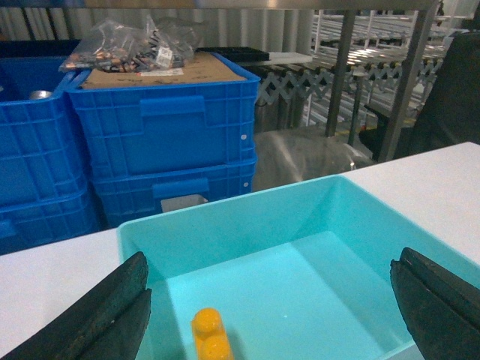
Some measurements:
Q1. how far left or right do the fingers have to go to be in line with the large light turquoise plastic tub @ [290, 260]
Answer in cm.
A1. 5.5 to the right

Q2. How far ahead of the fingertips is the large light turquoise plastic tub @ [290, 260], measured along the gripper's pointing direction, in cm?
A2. 24.8

